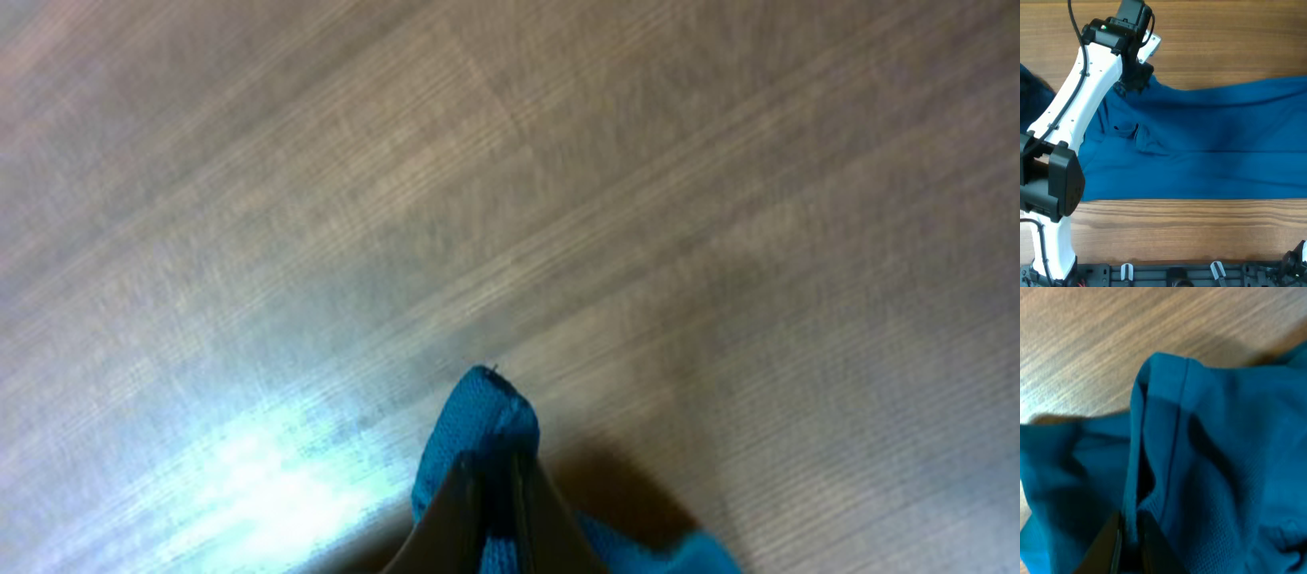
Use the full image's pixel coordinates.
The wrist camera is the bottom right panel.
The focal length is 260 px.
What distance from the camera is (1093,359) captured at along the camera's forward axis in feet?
0.687

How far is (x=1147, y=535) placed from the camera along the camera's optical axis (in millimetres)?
72

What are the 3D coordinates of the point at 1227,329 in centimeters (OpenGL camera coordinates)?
(4.9, 7.7, -20.5)

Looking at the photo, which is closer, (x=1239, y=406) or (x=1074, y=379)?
(x=1239, y=406)

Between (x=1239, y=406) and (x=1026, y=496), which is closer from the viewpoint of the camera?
(x=1239, y=406)

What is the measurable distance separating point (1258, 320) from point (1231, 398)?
0.221 ft

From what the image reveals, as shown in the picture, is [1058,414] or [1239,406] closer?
[1239,406]

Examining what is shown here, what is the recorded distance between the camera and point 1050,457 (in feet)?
0.704

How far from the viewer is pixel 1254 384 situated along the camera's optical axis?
192 mm

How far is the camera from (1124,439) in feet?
0.724

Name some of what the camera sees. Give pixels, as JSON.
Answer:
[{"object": "polo shirt", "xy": [1237, 438]}]

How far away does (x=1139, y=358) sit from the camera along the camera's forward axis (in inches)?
8.24

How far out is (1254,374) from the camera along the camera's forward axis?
195 millimetres

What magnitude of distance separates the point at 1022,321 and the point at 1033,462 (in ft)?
0.391

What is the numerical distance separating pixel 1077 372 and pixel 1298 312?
0.177 metres

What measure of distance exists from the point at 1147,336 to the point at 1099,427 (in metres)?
0.086

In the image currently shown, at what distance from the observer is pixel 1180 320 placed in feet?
0.668

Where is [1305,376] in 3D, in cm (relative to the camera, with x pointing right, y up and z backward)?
(10.0, 3.8, -19.5)
